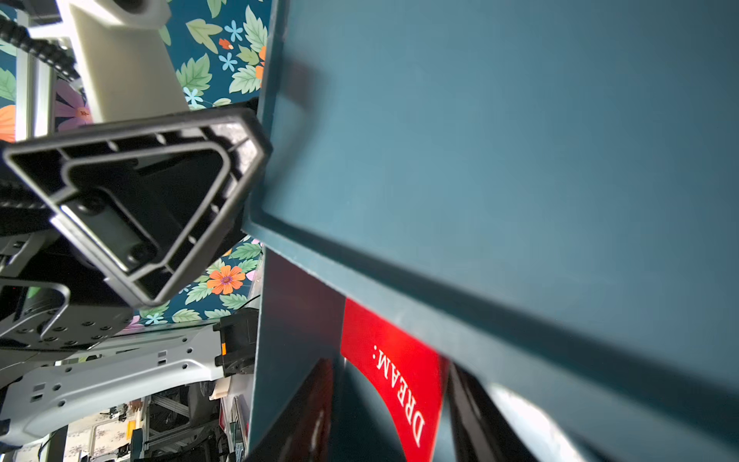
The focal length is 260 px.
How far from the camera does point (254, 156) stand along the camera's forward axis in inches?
2.98

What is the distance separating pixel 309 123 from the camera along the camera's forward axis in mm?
85

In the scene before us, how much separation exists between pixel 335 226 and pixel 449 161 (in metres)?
0.04

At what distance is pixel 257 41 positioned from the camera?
0.53 meters

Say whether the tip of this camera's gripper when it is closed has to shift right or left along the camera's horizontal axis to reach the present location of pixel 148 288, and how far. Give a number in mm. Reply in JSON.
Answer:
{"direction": "left", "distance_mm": 87}

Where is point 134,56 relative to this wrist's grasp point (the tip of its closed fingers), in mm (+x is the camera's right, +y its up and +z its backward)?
(-114, 124, -25)

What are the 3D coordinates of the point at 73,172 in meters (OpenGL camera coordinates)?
(-0.097, 0.016, -0.082)

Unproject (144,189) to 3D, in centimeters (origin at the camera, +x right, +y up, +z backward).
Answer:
(-8.7, 1.3, -9.7)

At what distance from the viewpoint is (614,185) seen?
39 millimetres

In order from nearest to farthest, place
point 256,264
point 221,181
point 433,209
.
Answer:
point 433,209, point 221,181, point 256,264

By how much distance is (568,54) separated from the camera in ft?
0.14

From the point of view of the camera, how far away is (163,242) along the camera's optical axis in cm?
9.8

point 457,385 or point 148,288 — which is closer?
point 457,385

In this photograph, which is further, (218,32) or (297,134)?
(218,32)

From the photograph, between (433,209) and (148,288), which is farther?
(148,288)

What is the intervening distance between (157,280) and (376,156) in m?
0.10

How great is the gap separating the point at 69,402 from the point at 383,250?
456mm

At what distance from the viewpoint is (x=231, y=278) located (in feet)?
2.43

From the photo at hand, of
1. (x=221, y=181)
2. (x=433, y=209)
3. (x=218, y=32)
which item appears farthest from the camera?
(x=218, y=32)

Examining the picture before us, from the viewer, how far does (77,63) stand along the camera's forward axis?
11.1 cm

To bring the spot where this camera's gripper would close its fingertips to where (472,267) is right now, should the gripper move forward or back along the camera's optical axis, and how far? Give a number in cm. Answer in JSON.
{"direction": "back", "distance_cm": 4.2}

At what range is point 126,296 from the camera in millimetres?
98

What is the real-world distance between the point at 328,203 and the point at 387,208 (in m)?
0.02

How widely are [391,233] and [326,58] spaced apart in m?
0.06

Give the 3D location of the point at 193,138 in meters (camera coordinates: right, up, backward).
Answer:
(-0.059, 0.027, -0.083)

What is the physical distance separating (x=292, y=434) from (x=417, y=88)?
0.268 feet

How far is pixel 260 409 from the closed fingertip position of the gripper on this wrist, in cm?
9.4
